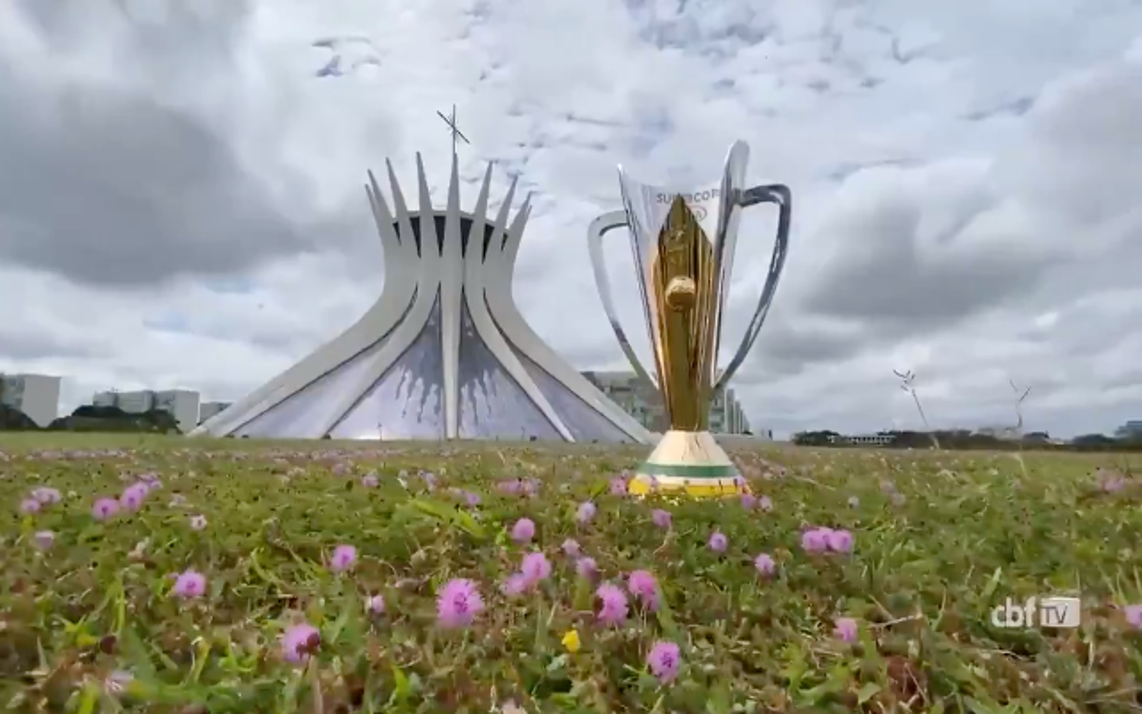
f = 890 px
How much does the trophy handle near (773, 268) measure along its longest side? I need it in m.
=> 0.42 meters
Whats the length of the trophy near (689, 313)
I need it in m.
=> 0.65 meters
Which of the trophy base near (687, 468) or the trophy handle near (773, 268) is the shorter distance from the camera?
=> The trophy base
